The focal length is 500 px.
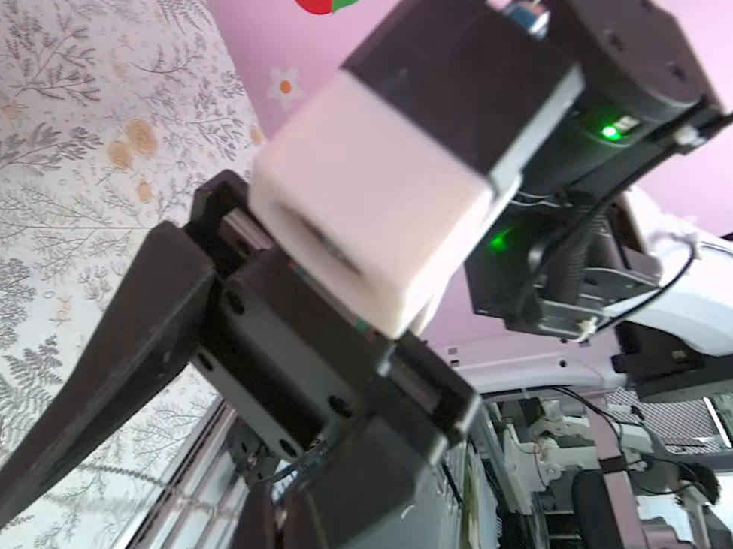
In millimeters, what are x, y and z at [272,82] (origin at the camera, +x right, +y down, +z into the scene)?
(-141, -266, 710)

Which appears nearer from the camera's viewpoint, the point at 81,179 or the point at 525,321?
the point at 525,321

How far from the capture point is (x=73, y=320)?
36.1 cm

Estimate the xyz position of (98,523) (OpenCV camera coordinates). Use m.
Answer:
(-0.194, 0.167, 0.357)

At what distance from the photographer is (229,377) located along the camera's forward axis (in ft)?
0.605

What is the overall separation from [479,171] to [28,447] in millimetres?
137

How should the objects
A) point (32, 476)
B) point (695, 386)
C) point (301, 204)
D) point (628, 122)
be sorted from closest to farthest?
point (301, 204)
point (32, 476)
point (628, 122)
point (695, 386)

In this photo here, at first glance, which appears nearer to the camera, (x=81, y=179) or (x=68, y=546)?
(x=68, y=546)

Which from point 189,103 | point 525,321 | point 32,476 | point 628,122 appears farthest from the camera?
point 189,103

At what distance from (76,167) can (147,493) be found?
0.840 ft

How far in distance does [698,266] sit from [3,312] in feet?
1.411

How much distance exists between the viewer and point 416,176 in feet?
0.256

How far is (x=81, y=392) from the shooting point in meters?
0.137

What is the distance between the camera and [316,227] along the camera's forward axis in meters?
0.080

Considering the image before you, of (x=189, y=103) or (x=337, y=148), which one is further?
(x=189, y=103)

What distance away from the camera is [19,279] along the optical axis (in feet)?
1.072

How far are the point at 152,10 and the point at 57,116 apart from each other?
0.695 feet

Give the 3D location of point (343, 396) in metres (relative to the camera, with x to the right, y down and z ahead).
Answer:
(-0.008, 0.032, 0.150)

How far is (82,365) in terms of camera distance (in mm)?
139

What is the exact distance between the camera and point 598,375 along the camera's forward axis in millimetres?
518

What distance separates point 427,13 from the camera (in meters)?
0.084

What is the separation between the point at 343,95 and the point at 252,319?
0.302 ft

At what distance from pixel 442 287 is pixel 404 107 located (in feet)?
0.090
